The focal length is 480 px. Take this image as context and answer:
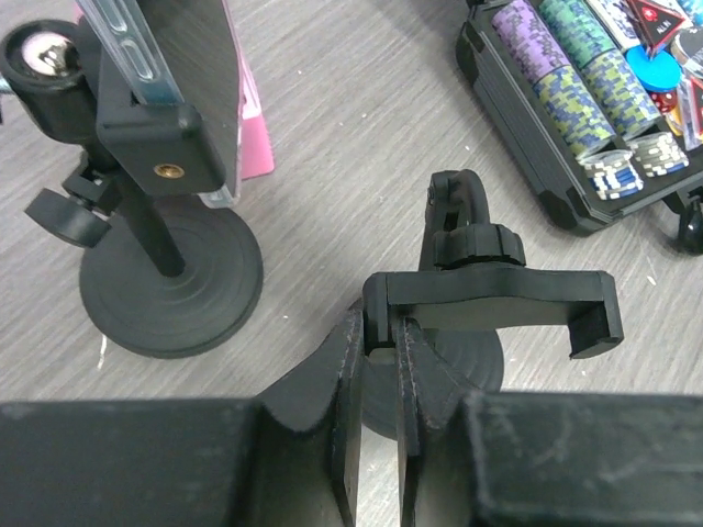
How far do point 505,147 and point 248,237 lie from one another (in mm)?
234

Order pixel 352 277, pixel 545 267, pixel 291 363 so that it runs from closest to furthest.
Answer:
pixel 291 363, pixel 352 277, pixel 545 267

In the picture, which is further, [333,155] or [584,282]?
[333,155]

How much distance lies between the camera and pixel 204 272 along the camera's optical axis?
315 mm

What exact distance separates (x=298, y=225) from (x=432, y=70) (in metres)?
0.194

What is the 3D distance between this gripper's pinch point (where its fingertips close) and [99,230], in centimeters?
11.5

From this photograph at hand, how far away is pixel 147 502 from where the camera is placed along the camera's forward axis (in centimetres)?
3.1

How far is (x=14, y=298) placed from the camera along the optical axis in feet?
1.017

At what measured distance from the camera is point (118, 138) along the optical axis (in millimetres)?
121

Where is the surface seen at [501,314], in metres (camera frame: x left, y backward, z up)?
(-0.046, -0.144, -0.016)

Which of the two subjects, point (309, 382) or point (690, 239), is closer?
point (309, 382)

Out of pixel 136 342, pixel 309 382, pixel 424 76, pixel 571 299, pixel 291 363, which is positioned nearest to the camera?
pixel 309 382

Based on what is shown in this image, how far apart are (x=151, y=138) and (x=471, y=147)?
12.84 inches

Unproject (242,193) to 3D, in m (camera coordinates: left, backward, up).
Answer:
(0.080, -0.356, 0.051)

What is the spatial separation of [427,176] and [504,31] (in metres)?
0.132

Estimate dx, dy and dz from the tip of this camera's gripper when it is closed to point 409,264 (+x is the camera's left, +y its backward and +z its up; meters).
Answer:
(-0.036, -0.210, 0.018)

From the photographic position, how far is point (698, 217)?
14.75 inches

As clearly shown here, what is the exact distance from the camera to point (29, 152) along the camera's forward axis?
341mm

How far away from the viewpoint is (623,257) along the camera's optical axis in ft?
1.284

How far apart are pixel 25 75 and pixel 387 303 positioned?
0.120 m

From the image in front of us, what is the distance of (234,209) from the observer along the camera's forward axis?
35.1cm

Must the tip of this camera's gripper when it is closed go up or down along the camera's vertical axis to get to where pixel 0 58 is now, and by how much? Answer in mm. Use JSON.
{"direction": "up", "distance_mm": 75}

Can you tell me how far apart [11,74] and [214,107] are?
53 millimetres

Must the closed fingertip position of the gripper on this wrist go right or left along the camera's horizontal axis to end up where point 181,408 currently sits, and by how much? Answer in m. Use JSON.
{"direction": "left", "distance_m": 0.020}

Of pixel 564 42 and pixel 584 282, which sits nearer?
pixel 584 282

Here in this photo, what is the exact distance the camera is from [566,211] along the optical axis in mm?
362

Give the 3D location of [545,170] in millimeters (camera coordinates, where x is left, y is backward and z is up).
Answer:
(-154, -367, 74)
